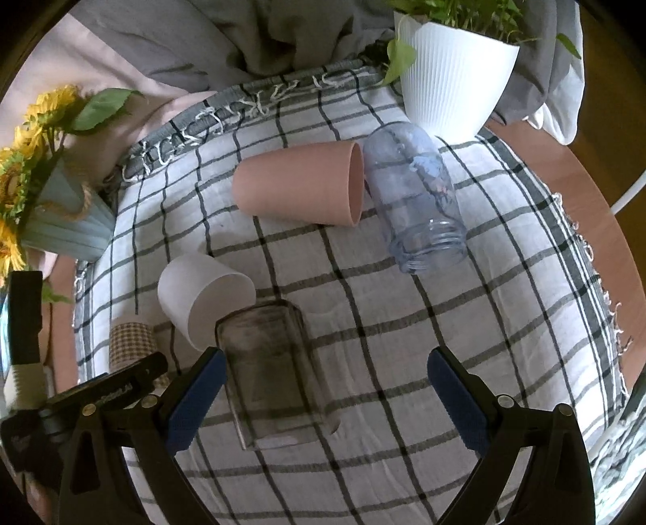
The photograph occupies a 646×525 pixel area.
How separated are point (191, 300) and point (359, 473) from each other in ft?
0.598

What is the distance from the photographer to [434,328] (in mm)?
185

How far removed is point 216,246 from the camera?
23.9 centimetres

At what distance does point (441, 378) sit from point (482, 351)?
0.114m

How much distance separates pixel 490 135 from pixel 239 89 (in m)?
0.365

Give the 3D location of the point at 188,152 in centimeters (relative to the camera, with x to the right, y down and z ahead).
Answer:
(-21.1, -19.3, 30.4)

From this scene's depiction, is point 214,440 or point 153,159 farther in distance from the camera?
point 153,159

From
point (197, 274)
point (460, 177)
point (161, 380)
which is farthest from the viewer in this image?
point (460, 177)

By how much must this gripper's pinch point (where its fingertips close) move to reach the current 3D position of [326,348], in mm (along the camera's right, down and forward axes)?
(-1, 20, 63)

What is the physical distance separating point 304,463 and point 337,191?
21.5 centimetres

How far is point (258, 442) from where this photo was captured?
0.424 feet

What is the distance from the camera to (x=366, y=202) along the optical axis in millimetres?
228

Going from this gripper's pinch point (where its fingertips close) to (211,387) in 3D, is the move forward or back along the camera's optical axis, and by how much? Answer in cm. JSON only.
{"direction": "back", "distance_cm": 4.0}

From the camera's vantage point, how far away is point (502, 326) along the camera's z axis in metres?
0.174

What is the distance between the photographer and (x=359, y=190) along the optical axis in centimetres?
20.6

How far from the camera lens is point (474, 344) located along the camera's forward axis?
0.175m

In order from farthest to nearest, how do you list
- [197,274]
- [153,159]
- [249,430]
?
[153,159], [197,274], [249,430]

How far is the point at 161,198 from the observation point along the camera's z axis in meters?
0.282

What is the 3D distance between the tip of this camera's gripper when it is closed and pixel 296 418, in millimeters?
55

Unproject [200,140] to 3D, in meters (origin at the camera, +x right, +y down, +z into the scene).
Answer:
(-0.192, -0.209, 0.301)

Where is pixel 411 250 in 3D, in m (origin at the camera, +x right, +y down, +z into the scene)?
(0.060, -0.019, 0.169)

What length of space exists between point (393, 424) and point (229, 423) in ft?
0.455

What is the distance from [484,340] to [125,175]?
0.542 metres

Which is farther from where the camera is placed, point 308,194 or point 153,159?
point 153,159

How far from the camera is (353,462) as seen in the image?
0.157 meters

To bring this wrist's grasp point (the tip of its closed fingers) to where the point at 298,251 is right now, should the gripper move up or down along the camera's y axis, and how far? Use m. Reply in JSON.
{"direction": "up", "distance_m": 0.060}

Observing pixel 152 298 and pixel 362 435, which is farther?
pixel 152 298
